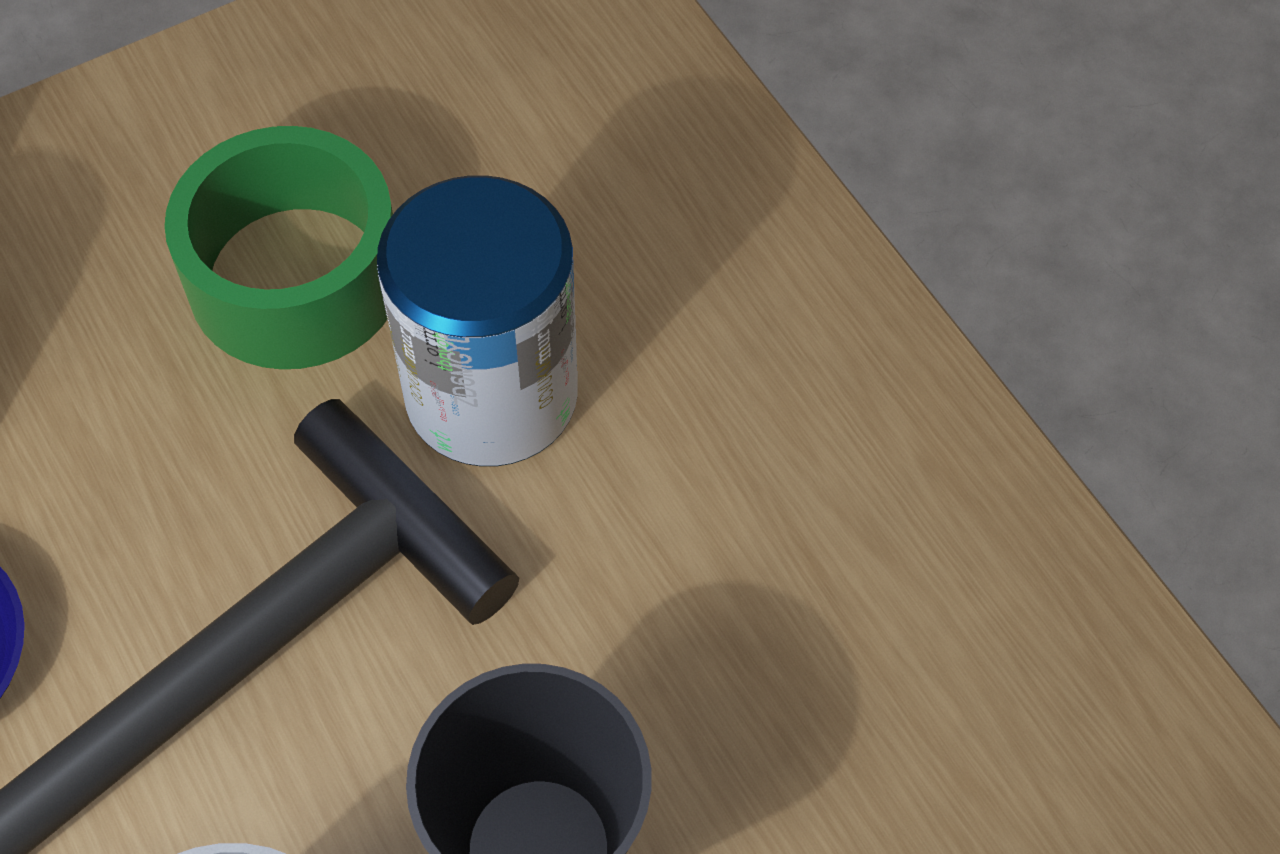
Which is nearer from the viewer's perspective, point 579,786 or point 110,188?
point 579,786

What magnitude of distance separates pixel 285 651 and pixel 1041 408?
106.9cm

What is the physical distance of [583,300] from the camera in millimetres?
789

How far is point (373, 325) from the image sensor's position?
0.773 metres

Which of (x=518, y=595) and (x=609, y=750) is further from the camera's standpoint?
(x=518, y=595)

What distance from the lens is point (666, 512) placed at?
2.420ft

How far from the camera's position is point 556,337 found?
2.245ft

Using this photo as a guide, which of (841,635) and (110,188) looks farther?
(110,188)

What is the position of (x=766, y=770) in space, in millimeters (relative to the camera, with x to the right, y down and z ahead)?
(49, 132, 684)

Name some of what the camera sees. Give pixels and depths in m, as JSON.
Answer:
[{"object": "hammer", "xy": [267, 620], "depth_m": 0.686}]

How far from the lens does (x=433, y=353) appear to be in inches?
26.38

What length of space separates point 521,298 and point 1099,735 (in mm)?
281

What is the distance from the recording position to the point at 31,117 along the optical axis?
2.740ft

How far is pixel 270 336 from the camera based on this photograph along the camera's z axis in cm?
74.6

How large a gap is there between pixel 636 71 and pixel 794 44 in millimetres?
1034

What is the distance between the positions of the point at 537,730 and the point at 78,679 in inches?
7.55

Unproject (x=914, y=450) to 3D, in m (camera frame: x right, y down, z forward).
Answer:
(0.116, 0.010, 0.753)

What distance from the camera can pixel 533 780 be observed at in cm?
67.5
